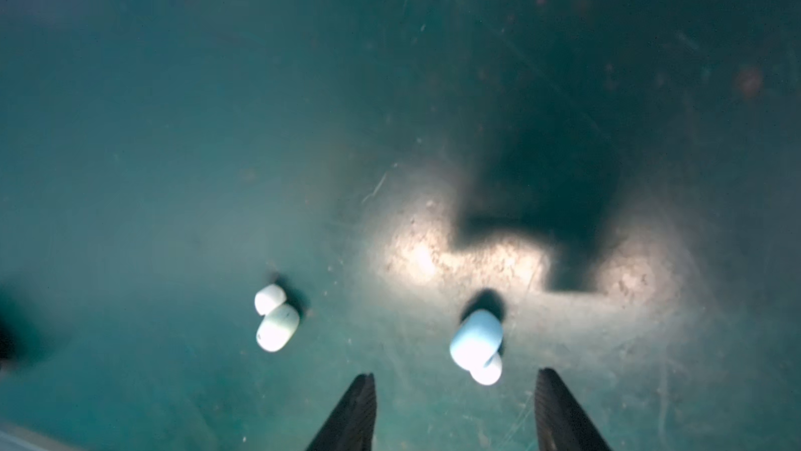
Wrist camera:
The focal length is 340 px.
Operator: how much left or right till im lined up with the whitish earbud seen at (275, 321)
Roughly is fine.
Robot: I'd say 78 millimeters left.
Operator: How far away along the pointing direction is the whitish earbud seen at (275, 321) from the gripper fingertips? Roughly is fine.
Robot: Still 47 millimeters.
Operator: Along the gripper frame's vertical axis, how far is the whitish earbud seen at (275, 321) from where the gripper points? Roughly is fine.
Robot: You'd move 21 millimeters down.
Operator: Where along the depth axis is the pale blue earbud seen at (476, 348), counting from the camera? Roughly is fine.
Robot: 116 millimeters from the camera.
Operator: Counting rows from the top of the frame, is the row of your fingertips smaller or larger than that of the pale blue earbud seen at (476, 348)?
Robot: The row number is larger for the fingertips.
